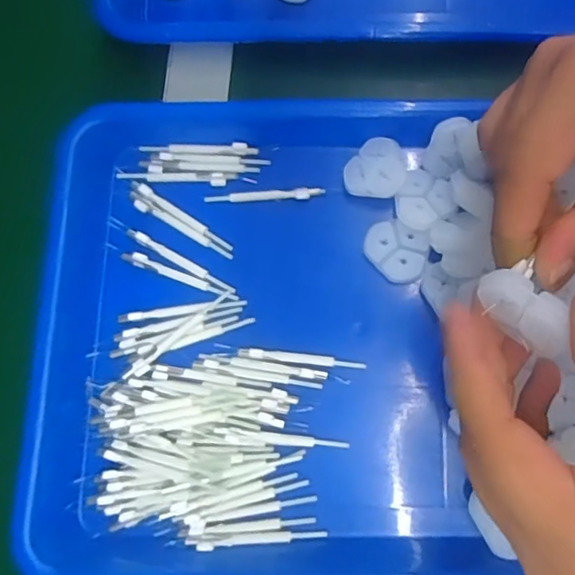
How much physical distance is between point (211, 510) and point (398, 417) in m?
0.106

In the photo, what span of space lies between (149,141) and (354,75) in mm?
134

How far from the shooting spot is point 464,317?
198 millimetres

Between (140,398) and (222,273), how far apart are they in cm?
7.7

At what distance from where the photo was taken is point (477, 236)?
28.0cm

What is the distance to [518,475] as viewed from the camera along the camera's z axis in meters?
0.172

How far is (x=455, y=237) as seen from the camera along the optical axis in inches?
11.35

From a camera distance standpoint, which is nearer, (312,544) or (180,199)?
(312,544)

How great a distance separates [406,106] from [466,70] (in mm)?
66

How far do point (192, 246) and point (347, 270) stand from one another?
8.9cm

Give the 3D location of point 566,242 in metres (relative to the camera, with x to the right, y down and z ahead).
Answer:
(0.101, -0.016, 0.191)

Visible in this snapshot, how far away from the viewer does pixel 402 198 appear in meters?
0.301

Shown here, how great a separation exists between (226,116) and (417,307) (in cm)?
15.4

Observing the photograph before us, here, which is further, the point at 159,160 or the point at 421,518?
the point at 159,160

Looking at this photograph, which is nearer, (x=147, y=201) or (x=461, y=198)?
(x=461, y=198)

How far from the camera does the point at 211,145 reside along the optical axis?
0.330 m

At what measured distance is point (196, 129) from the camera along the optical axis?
326 millimetres

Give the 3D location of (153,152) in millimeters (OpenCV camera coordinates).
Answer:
(-79, -81, 334)

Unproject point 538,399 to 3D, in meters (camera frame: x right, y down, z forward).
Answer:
(0.108, 0.048, 0.235)

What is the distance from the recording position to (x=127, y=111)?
31.9cm

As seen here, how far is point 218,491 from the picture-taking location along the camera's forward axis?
30.5 centimetres
